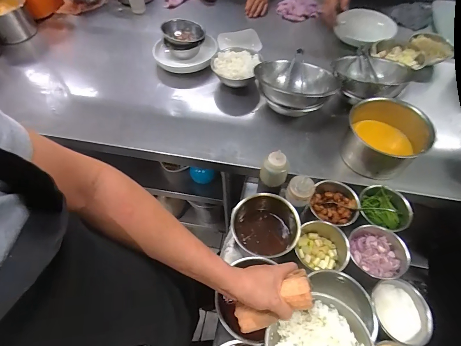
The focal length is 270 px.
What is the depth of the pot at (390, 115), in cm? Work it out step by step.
Endpoints: (344, 138), (435, 138)
Actual size ≈ 24.3 cm
Size in pixels = 435 - 344 = 91 px
Depth = focal length · actual size / size in pixels = 270 · 24.3 / 91 = 72.1 cm
